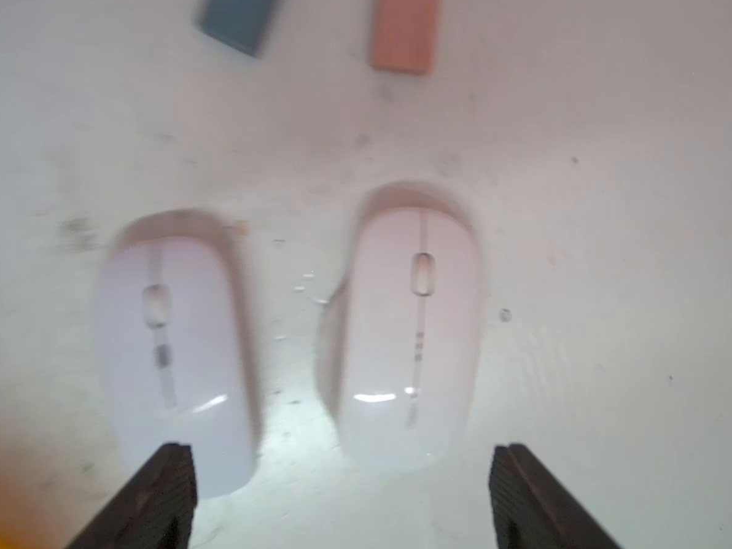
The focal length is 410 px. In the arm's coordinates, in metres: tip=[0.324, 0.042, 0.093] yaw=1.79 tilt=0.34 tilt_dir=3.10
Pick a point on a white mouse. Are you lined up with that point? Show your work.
White mouse: at (167, 317)
Spot straight below the gripper: (334, 316)
Gap right in the image ≈ -0.071 m
Gap up in the image ≈ 0.007 m
Image right, in the arm's axes = (cos(yaw), sin(yaw)) = (cos(1.79), sin(1.79)) = (-0.217, 0.976)
Image up, in the arm's axes = (-sin(yaw), cos(yaw)) = (-0.976, -0.217)
Move = gap right × image right + gap up × image up = -0.071 × (-0.217, 0.976) + 0.007 × (-0.976, -0.217) = (0.009, -0.071) m
New position = tip + move = (0.324, 0.042) + (0.009, -0.071) = (0.333, -0.029) m
Length of the move = √(0.009² + (-0.071)²) = 0.072 m
Lined up (within 0.02 m)? 0.072 ≥ 0.02, so no
